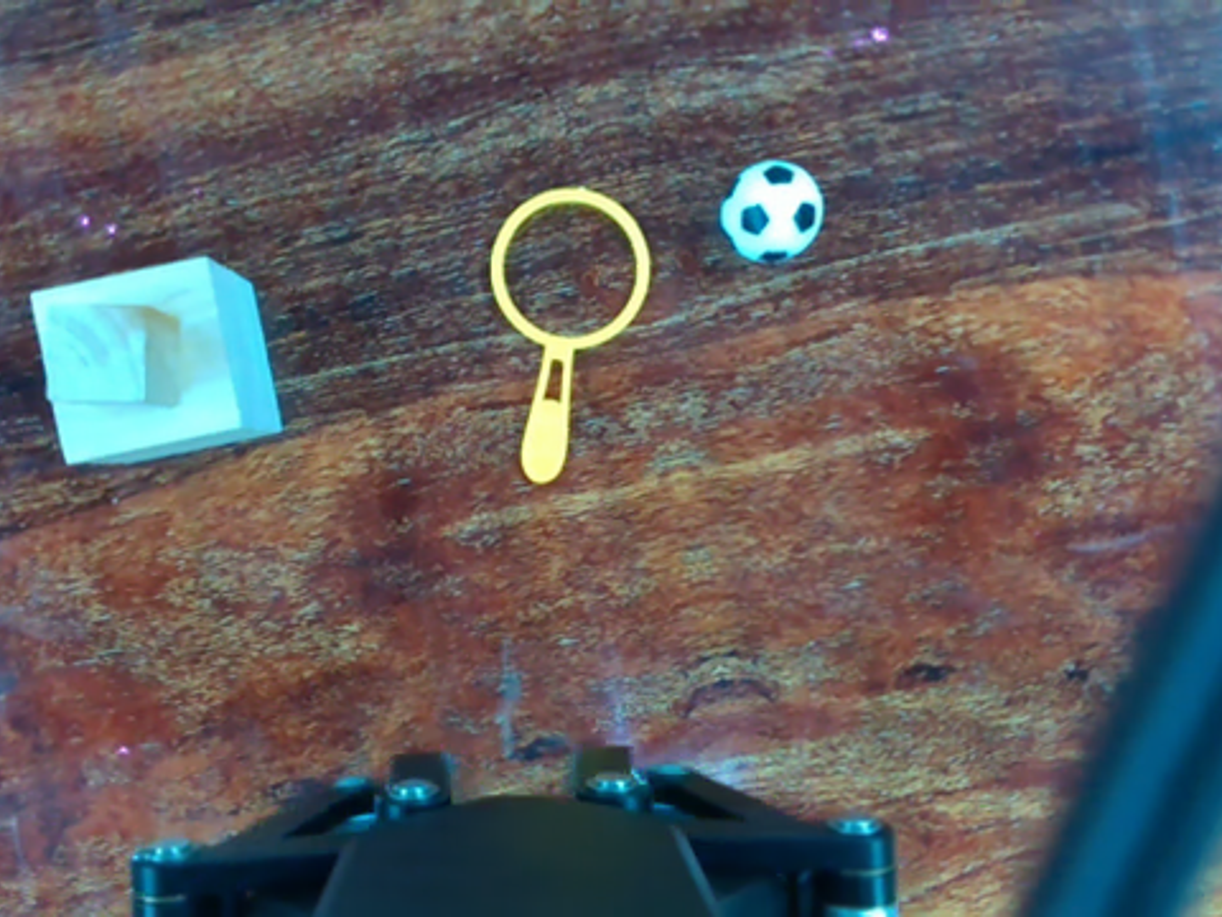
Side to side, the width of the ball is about 3.2 cm.
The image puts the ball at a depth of 38.9 cm.
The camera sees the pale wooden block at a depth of 35.1 cm.
